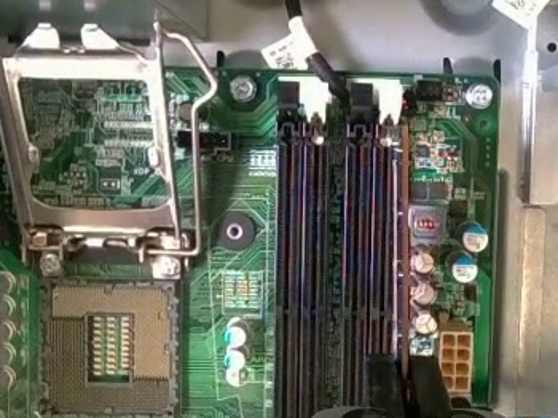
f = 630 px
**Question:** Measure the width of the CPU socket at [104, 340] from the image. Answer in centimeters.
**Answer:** 4.1

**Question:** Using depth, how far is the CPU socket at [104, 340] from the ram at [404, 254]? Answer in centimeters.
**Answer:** 9.6

